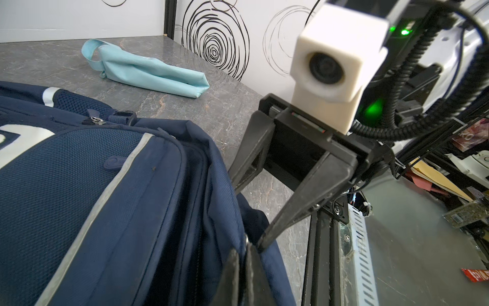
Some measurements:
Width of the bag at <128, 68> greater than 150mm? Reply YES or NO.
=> NO.
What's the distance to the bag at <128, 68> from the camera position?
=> It's roughly 373mm from the lens.
